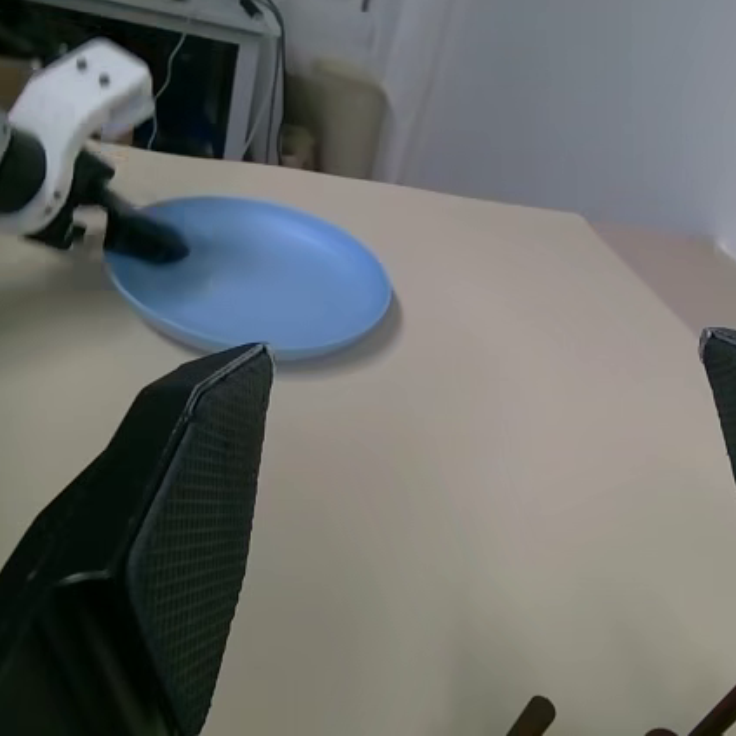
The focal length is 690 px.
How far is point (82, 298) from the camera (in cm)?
43.5
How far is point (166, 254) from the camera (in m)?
0.471
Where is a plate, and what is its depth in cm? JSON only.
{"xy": [274, 275], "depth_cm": 51.8}
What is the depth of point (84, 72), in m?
0.399
